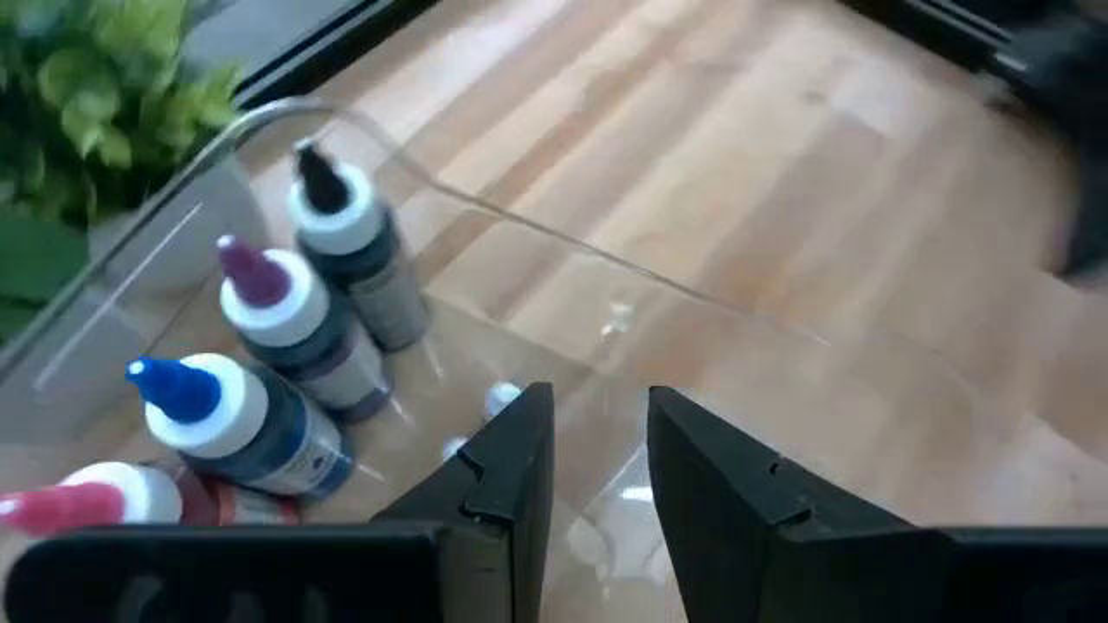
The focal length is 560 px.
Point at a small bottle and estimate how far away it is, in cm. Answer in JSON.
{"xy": [305, 338], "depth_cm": 17.7}
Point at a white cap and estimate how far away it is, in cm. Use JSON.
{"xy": [151, 495], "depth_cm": 14.3}
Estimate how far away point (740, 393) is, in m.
0.266
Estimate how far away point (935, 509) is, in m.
0.248
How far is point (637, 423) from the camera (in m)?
0.258
